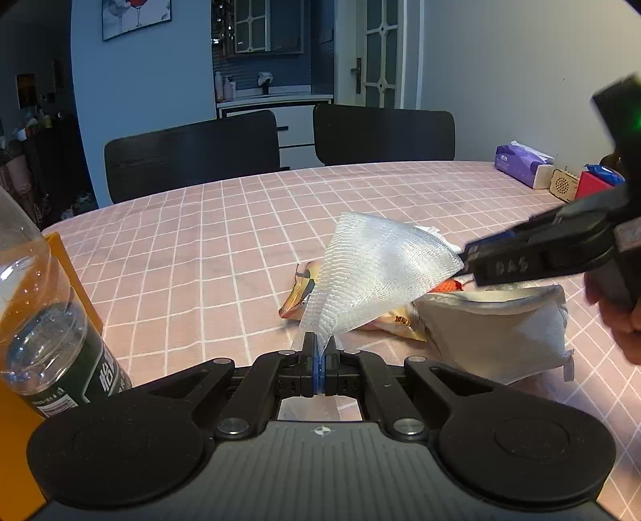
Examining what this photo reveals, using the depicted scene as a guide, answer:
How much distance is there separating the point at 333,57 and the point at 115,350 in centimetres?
200.6

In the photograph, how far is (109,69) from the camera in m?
1.085

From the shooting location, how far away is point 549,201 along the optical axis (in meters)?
0.550

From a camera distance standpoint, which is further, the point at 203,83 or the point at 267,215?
the point at 203,83

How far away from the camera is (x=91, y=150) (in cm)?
131.3

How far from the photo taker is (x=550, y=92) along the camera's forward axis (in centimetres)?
52.0

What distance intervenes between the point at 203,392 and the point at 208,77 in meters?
1.822

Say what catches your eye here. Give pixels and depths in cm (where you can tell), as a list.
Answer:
- pink checked counter (224,249): 37.1 cm
- translucent mesh bag (372,276)
- grey pouch (496,333): 17.3 cm

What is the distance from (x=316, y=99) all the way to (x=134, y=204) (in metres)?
1.604

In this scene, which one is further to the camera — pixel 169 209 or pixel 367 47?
pixel 367 47

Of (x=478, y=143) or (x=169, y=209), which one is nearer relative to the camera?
(x=169, y=209)

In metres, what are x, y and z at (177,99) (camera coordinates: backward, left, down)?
(-1.367, 0.840, -0.961)

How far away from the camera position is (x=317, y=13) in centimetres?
161.4

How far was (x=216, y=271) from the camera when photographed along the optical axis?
1.088ft

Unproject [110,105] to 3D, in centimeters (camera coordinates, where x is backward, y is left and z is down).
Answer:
(-121.7, 124.1, -94.0)

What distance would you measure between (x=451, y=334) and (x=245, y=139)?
57.9 cm

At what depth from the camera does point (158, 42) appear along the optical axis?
3.658ft

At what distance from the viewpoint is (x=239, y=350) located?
0.802ft
